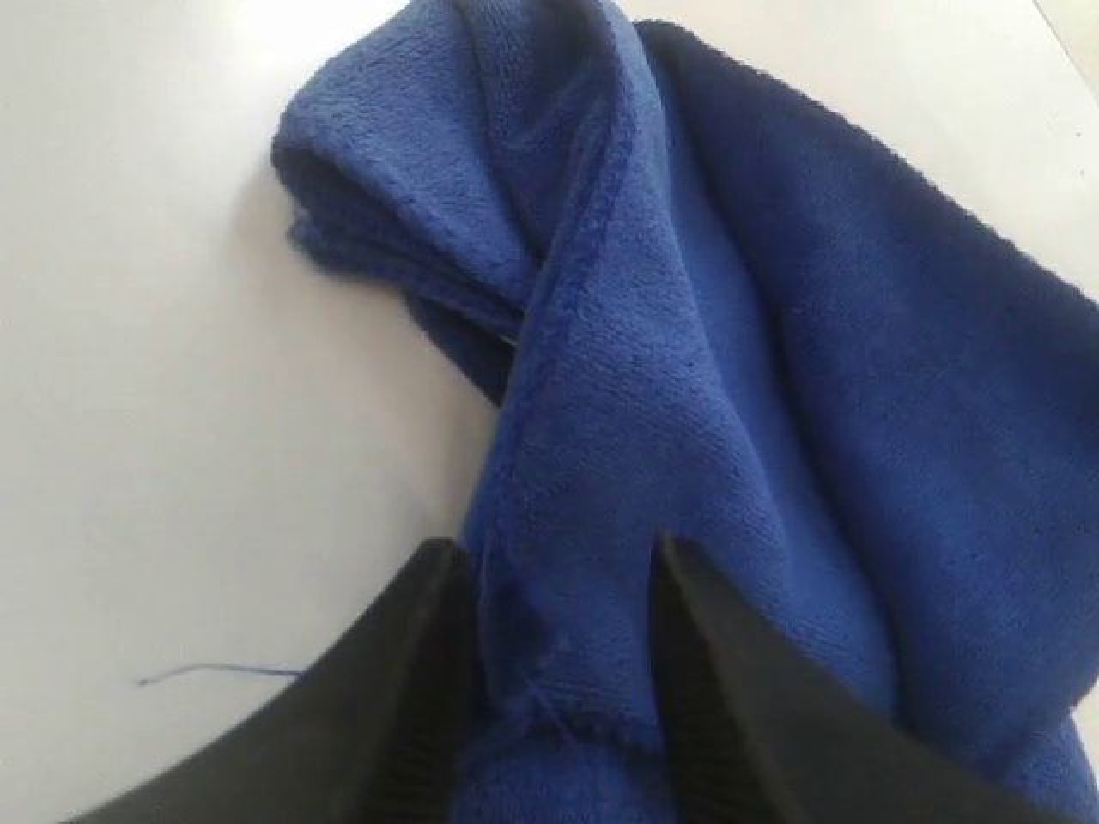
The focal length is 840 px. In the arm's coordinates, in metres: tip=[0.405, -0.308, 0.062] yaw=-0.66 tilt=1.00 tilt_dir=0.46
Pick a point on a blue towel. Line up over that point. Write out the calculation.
Blue towel: pixel (746, 342)
Spot straight below the gripper: (480, 627)
Offset right in the picture ~ 0.060 m
Offset up in the picture ~ 0.068 m
Picture right, in the arm's axes = (cos(yaw), sin(yaw)) = (cos(-0.66), sin(-0.66)) = (0.790, -0.613)
Picture up, in the arm's axes = (-sin(yaw), cos(yaw)) = (0.613, 0.790)
Move = offset right * picture right + offset up * picture up = 0.060 * (0.790, -0.613) + 0.068 * (0.613, 0.790) = (0.089, 0.017) m
New position = tip + move = (0.405, -0.308) + (0.089, 0.017) = (0.494, -0.291) m
Length of the move = sqrt(0.089**2 + 0.017**2) = 0.091 m
Lined up already (within 0.02 m)? 0.091 >= 0.02, so no
